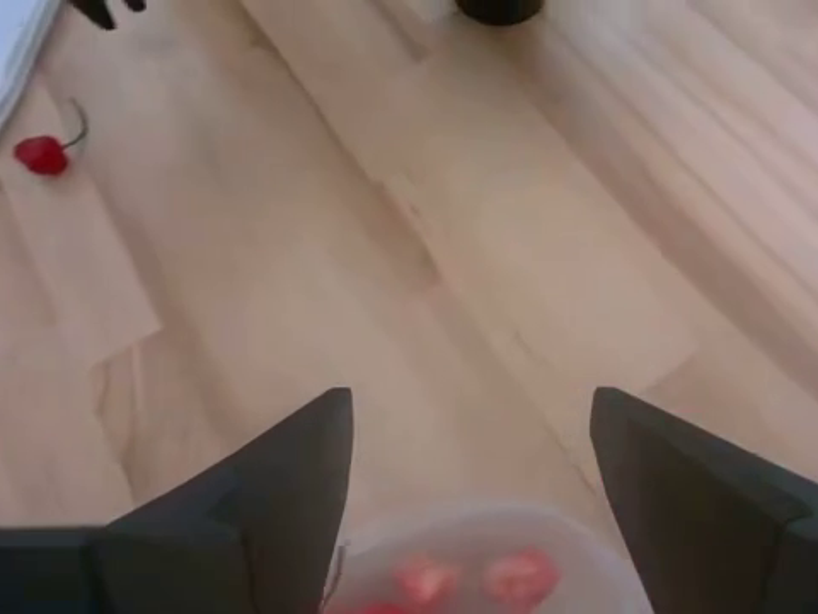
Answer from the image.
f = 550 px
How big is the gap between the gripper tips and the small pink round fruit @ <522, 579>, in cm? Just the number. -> 16.6
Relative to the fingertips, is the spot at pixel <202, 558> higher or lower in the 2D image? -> lower
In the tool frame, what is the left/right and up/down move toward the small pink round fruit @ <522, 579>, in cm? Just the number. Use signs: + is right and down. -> [3.1, 13.8]
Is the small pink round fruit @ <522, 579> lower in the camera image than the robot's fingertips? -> yes
